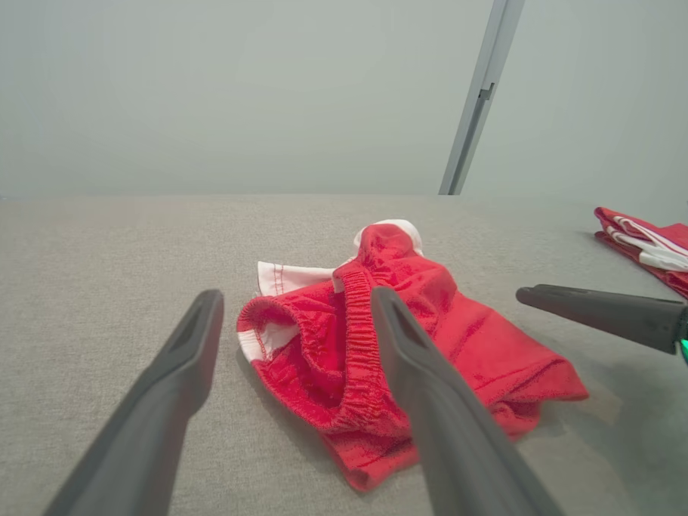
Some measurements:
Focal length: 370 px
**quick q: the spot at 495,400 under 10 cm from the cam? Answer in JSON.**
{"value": false}

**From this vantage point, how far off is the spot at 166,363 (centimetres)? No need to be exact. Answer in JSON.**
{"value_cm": 8}

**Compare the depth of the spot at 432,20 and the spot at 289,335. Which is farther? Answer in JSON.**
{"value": "spot at 432,20"}

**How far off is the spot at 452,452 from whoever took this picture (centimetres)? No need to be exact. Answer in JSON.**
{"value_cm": 6}

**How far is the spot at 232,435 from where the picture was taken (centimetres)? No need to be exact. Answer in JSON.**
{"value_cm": 20}

